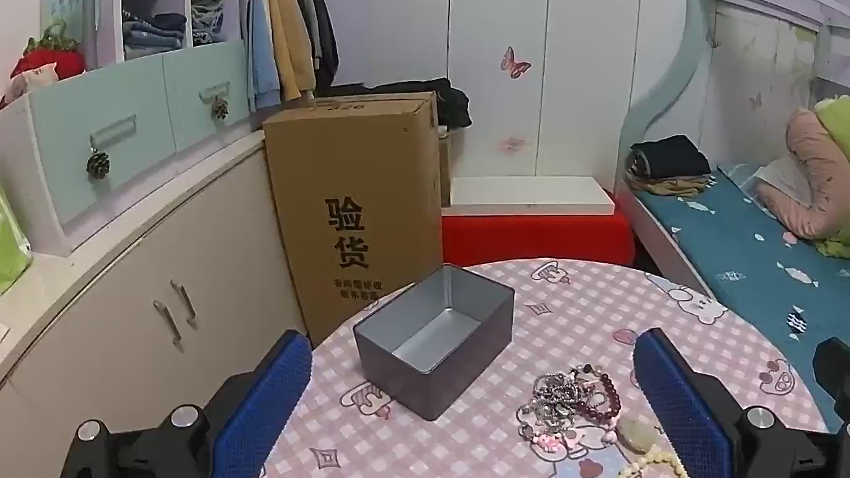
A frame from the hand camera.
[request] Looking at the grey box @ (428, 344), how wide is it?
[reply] About 11.6 centimeters, judging by the image.
